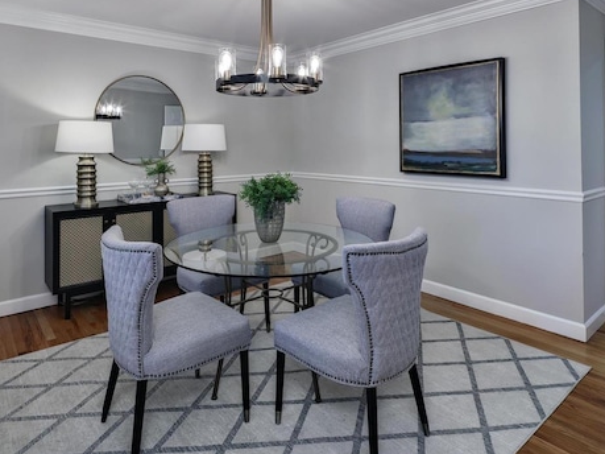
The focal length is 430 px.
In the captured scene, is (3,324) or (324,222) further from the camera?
(324,222)

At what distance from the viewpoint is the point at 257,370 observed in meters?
2.57

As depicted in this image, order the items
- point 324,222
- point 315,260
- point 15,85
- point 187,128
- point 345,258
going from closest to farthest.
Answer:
1. point 345,258
2. point 315,260
3. point 15,85
4. point 187,128
5. point 324,222

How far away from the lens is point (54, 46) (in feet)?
11.1

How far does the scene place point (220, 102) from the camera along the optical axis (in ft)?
14.6

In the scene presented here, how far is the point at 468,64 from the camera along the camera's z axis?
10.9 feet

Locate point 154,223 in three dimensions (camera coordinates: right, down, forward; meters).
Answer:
(-1.28, -0.03, 3.67)

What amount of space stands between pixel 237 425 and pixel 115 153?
2724mm

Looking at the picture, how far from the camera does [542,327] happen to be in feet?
10.4

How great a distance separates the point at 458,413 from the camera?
2.17 metres

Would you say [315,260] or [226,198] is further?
[226,198]

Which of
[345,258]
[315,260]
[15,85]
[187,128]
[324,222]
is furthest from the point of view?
[324,222]

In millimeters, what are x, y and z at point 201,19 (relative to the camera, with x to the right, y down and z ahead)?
(-853, -1743, 3492)

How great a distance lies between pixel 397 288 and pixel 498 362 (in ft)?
4.57

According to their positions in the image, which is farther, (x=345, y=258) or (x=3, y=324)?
(x=3, y=324)

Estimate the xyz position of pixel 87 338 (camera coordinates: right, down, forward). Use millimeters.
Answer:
(-1505, 776, 2993)

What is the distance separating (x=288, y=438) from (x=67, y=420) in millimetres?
1086

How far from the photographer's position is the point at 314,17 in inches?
138

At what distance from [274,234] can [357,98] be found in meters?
2.22

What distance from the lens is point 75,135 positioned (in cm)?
319

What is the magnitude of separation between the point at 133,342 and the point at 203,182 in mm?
2649

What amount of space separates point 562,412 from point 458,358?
0.63 m

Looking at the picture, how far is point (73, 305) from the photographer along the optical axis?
141 inches
